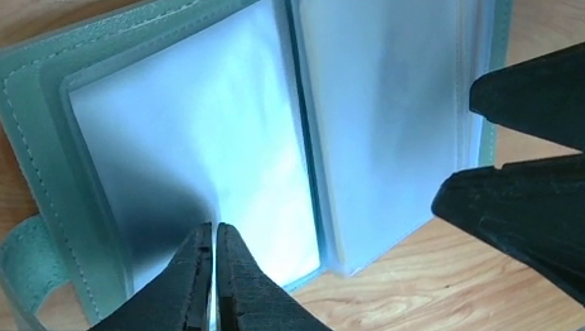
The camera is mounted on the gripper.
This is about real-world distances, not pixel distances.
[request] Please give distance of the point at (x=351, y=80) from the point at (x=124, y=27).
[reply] About 2.5 inches
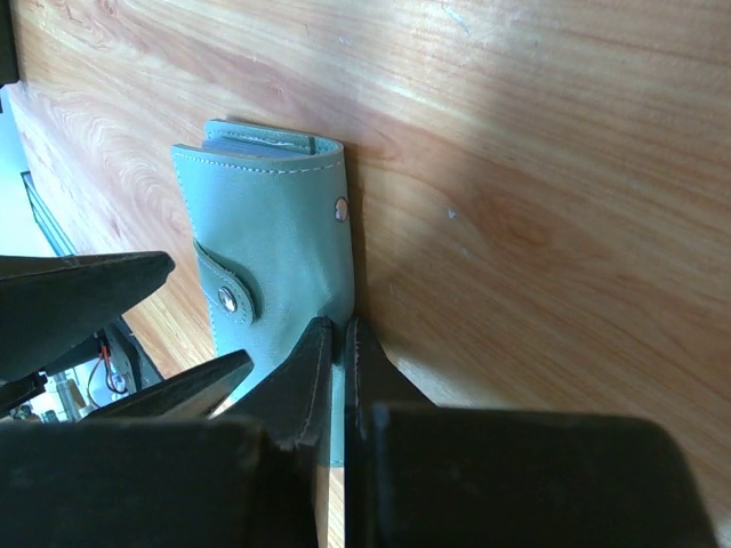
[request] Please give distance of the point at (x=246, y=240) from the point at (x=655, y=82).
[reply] About 4.2 inches
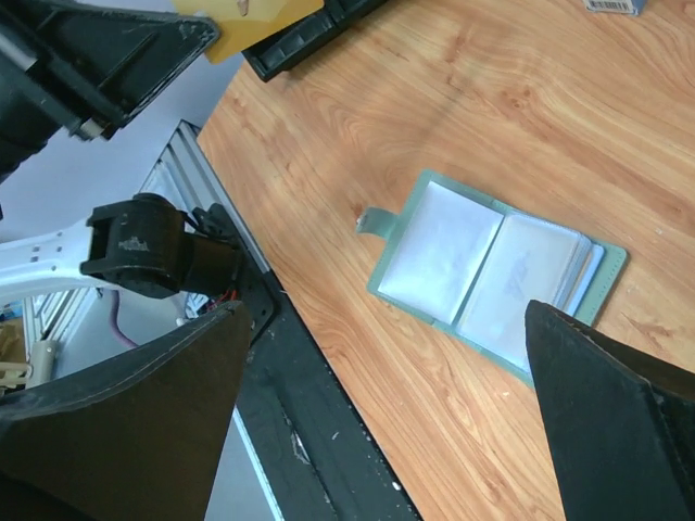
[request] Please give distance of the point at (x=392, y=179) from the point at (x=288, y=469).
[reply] About 10.9 inches
